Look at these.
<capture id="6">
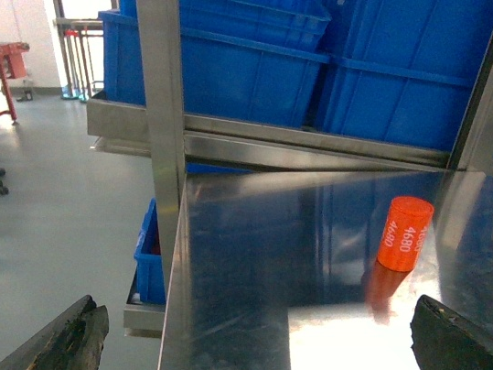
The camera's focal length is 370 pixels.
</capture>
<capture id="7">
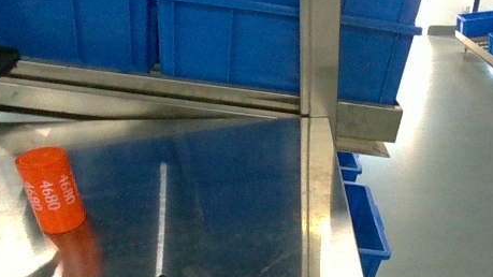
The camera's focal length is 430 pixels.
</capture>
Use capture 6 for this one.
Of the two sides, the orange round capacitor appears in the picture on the right.
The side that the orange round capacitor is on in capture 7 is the left.
